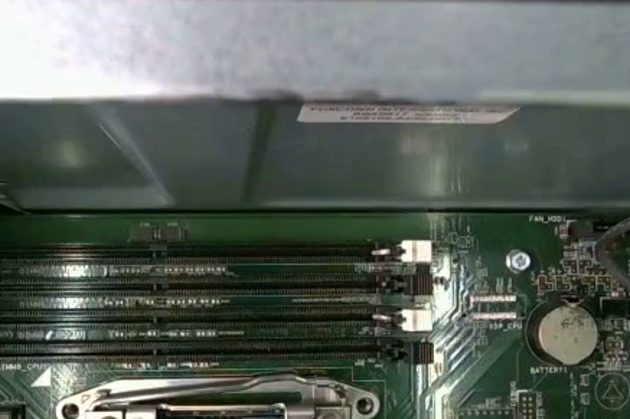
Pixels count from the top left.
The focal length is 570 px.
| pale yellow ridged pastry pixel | not in frame |
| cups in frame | no |
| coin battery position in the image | (562, 331) |
